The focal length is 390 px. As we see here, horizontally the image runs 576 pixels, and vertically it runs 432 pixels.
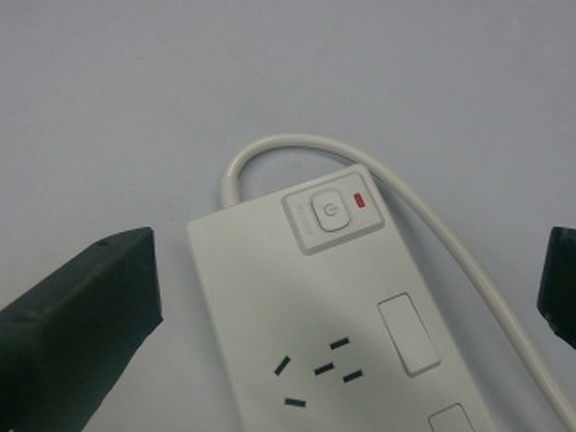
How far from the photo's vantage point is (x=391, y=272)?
0.510 feet

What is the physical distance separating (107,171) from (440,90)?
189mm

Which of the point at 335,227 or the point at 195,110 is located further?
the point at 195,110

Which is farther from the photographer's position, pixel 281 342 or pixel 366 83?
pixel 366 83

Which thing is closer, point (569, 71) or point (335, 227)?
point (335, 227)

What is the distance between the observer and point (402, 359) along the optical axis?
0.142 meters

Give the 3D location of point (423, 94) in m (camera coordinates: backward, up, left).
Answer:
(-0.221, 0.070, -0.079)

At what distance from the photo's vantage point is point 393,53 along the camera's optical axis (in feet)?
0.766

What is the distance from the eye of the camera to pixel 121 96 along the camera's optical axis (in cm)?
22.6

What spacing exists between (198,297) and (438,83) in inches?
6.98

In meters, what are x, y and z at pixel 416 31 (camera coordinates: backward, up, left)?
(-0.240, 0.116, -0.081)

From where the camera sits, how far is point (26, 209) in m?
0.200

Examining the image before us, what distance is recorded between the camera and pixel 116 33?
0.246 meters

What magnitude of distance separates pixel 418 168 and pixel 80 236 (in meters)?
0.172

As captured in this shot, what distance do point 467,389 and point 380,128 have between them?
13.5 cm

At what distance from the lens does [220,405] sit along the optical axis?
0.161 meters

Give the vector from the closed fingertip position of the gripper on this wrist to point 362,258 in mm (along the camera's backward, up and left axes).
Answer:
(-47, -11, -15)

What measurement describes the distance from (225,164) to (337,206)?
71 millimetres

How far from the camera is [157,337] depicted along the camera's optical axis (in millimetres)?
173

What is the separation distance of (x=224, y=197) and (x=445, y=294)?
0.113 m

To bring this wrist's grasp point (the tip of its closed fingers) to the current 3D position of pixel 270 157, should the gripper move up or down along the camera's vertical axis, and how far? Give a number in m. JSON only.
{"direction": "up", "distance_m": 0.037}

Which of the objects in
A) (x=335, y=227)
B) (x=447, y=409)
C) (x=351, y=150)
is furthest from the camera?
(x=351, y=150)

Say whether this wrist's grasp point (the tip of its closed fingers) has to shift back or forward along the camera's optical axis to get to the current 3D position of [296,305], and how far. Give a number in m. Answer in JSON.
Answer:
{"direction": "forward", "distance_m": 0.041}

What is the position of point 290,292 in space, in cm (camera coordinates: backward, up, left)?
(-15.4, -3.0, -0.1)

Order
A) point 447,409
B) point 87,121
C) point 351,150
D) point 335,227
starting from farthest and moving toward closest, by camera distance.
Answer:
point 87,121 > point 351,150 > point 335,227 > point 447,409

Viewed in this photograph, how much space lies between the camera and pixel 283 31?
24.3cm

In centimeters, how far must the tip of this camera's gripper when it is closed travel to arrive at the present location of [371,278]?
5.1
